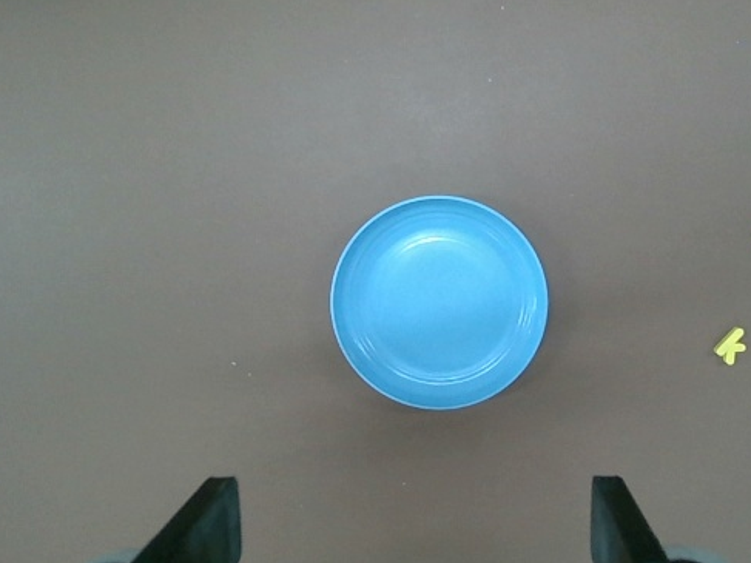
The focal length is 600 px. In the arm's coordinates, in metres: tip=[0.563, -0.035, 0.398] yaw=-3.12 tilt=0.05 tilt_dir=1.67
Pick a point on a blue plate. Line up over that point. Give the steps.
Blue plate: pixel (438, 292)
Where the gripper would land: (442, 274)
Error right in the image ~ -0.003 m
Error up in the image ~ -0.016 m
Image right, in the arm's axes = (cos(yaw), sin(yaw)) = (cos(-3.12), sin(-3.12)) = (-1.000, -0.022)
Image up, in the arm's axes = (-sin(yaw), cos(yaw)) = (0.022, -1.000)
Move = error right * image right + error up * image up = -0.003 * (-1.000, -0.022) + (-0.016) * (0.022, -1.000) = (0.003, 0.016) m
Goal = tip + move = (0.563, -0.035) + (0.003, 0.016) = (0.566, -0.019) m
Length of the move = sqrt(0.003**2 + 0.016**2) = 0.016 m
Lined up before moving (within 0.02 m)? 0.016 < 0.02, so yes
